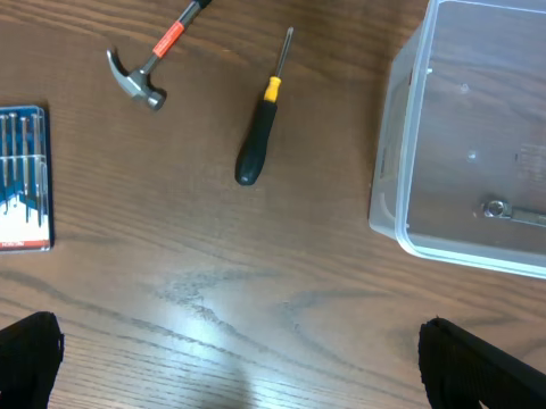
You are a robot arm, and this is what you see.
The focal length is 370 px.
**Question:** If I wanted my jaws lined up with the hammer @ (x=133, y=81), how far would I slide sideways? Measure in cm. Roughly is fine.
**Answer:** left by 10cm

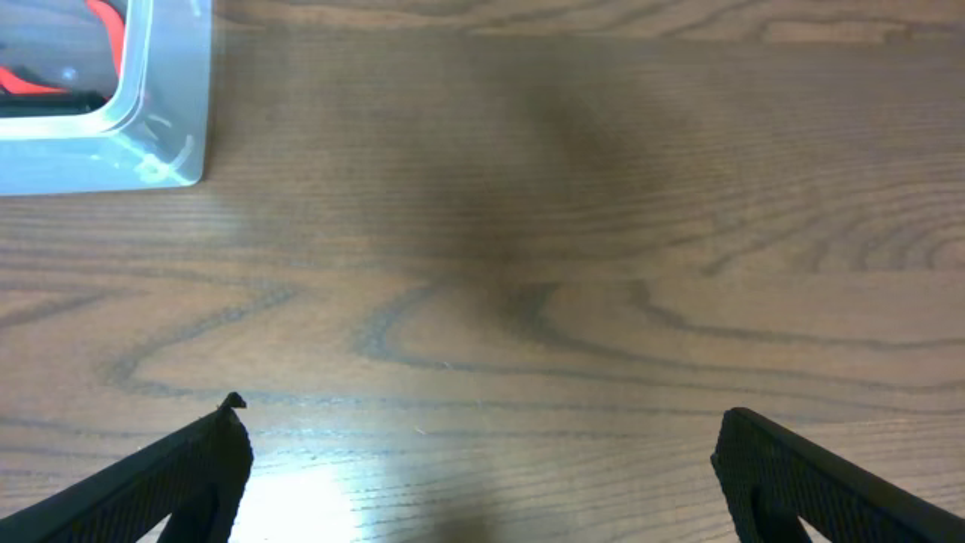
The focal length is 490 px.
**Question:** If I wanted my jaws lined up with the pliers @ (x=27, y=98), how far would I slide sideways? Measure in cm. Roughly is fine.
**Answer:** left by 27cm

